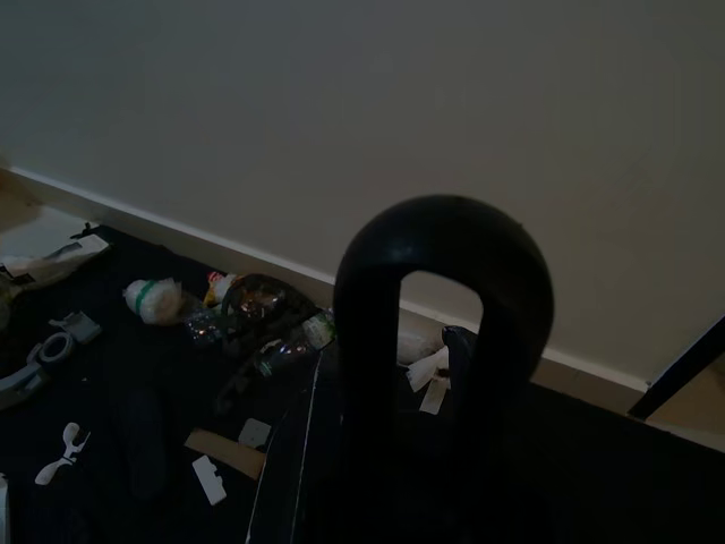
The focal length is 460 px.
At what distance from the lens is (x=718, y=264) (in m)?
0.446

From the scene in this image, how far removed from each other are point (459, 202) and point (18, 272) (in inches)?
36.90

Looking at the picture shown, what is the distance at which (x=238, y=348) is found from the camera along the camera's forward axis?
2.293 ft

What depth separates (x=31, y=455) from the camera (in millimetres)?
627

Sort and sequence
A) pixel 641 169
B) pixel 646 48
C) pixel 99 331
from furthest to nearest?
pixel 99 331, pixel 641 169, pixel 646 48

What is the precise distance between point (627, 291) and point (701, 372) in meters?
0.185

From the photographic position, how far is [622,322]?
1.793 ft

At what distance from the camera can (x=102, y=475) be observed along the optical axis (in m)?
0.604

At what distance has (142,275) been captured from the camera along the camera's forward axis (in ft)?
2.728

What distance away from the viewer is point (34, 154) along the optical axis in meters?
0.874

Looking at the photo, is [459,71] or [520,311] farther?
[459,71]

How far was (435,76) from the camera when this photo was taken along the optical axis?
0.439 m

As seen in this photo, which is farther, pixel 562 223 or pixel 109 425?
pixel 109 425

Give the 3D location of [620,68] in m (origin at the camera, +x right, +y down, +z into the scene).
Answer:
(0.212, -0.160, 0.370)

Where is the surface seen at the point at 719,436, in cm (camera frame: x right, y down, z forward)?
(49.5, 23.3, 62.6)

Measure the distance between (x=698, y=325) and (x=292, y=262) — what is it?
544 millimetres

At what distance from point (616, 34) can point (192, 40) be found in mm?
438

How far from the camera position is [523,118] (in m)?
0.430

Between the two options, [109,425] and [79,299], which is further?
[79,299]

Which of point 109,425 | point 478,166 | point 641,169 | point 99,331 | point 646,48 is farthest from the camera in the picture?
point 99,331

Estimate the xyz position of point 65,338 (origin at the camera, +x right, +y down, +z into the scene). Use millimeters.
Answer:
(-469, 115, 740)

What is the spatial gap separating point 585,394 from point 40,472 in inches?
29.38

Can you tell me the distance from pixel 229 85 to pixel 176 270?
402 millimetres
